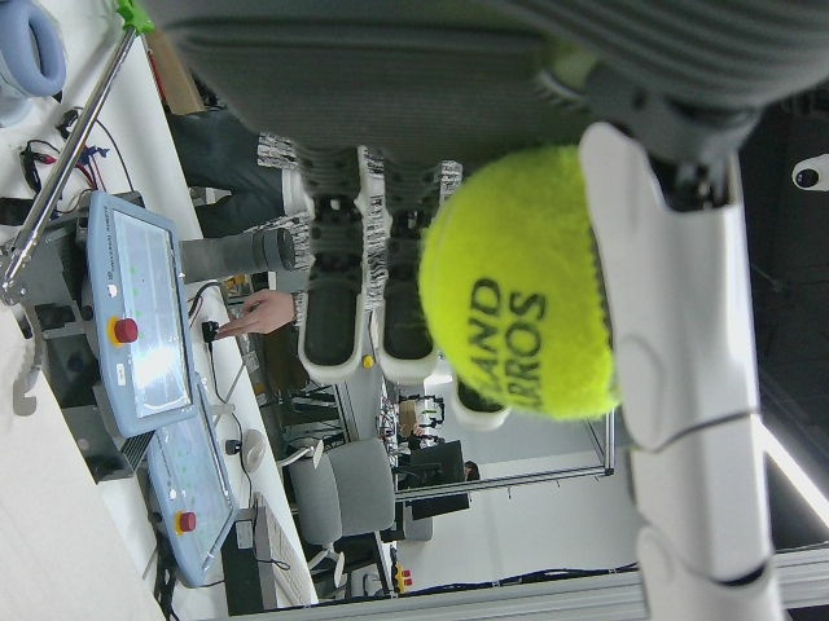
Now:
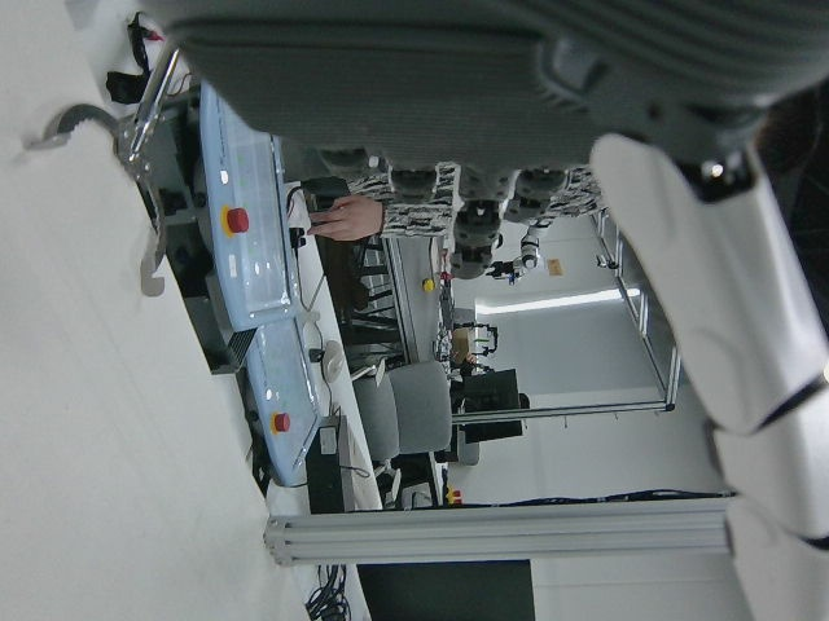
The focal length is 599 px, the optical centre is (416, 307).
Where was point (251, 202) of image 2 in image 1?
[146, 309]
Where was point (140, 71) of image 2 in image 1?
[32, 194]
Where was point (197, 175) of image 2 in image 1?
[85, 289]
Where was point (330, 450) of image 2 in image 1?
[247, 544]
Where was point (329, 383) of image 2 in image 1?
[250, 473]
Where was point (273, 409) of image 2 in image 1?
[178, 509]
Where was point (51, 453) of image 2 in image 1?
out of view
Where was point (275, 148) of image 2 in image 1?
[175, 252]
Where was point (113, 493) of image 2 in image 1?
out of view
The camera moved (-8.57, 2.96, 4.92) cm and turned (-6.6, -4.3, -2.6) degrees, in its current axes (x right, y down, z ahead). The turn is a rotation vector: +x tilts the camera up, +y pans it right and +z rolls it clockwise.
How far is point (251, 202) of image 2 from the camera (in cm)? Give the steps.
Same point in image 1: (146, 309)
Lens distortion: small
Corrected for the turn = (146, 309) rotated by (6.6, 4.3, 2.6) degrees = (198, 230)
Disparity in x = 198 - 251 = -53 px
Pixels from centre = 198 - 416 = -218 px
Depth = (focal length * move right - pixels from centre * move ahead) / disparity = (599 * (-8.57) - (-218) * 4.92) / (-53) = (-5133.43 - (-1072.56)) / (-53) = -4060.87 / (-53) = 76.6 cm
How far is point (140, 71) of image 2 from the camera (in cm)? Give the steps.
Same point in image 1: (32, 194)
Lens distortion: small
Corrected for the turn = (32, 194) rotated by (6.6, 4.3, 2.6) degrees = (89, 111)
Disparity in x = 89 - 140 = -51 px
Pixels from centre = 89 - 416 = -327 px
Depth = (focal length * move right - pixels from centre * move ahead) / disparity = (599 * (-8.57) - (-327) * 4.92) / (-51) = (-5133.43 - (-1608.84)) / (-51) = -3524.59 / (-51) = 69.1 cm
